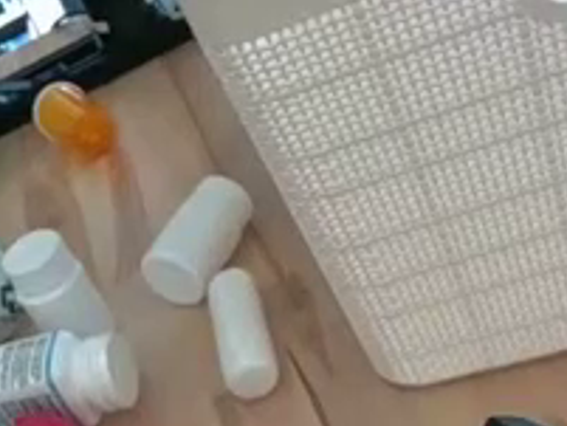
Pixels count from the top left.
(1) If you measured from the camera, would the spot at (249,69) or the spot at (551,424) be closer?
A) the spot at (249,69)
B) the spot at (551,424)
Solution: A
(2) please estimate depth for the spot at (66,373)
A) 43.5 cm
B) 65.3 cm
Solution: A
(3) Let me know whether the spot at (348,150) is farther from the camera than 70 cm.
A) No
B) Yes
Solution: A
